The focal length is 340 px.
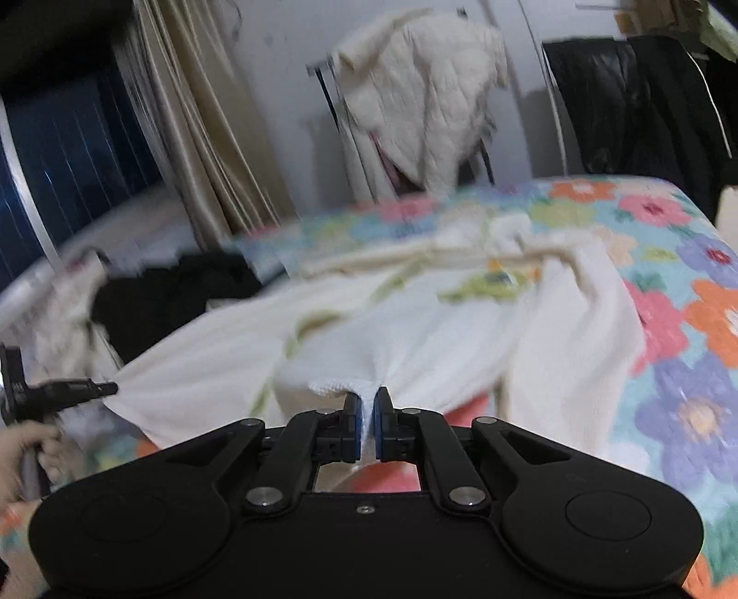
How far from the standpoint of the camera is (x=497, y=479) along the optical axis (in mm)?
68

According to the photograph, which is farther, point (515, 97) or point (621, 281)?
point (515, 97)

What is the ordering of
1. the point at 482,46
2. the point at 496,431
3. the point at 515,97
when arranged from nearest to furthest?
the point at 496,431 → the point at 482,46 → the point at 515,97

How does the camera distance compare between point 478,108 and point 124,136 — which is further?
point 124,136

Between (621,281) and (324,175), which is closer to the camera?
(621,281)

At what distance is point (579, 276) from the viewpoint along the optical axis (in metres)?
0.36

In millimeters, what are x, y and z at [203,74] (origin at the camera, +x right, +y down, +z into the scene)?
(-710, -1074, 1097)

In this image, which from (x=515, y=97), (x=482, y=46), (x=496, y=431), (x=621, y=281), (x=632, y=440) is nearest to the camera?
(x=496, y=431)

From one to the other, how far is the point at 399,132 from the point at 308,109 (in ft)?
2.21

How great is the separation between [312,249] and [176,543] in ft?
2.49

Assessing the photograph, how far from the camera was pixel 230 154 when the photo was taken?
1335 mm

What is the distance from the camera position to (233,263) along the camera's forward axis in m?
0.71

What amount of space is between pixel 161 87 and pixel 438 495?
156.0cm

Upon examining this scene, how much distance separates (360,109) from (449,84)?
1.013ft

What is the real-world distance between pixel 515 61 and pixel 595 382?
4.101 ft

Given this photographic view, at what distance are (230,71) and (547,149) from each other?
58.25 inches

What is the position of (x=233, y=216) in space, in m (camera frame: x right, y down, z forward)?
(-0.569, -0.443, 1.362)

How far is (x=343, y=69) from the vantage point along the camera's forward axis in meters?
0.83

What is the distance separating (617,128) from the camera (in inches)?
26.44

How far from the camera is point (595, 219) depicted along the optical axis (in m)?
0.48

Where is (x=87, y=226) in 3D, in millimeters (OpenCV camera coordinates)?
(-1183, -391, 1063)

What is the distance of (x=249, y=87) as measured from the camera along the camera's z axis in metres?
1.38

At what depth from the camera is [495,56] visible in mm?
710
